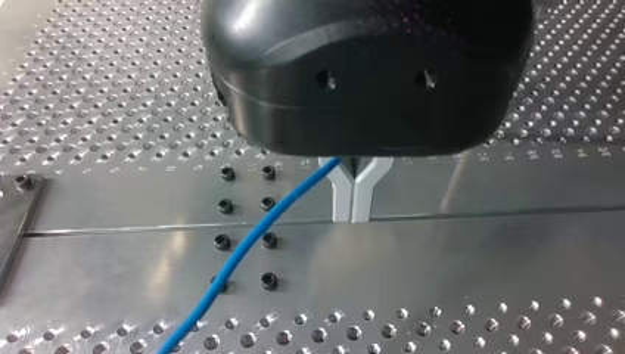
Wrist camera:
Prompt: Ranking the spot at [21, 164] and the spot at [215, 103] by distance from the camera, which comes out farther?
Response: the spot at [215, 103]

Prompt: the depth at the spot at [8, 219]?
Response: around 29.6 centimetres

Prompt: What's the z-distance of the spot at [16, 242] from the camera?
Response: around 28.6 centimetres

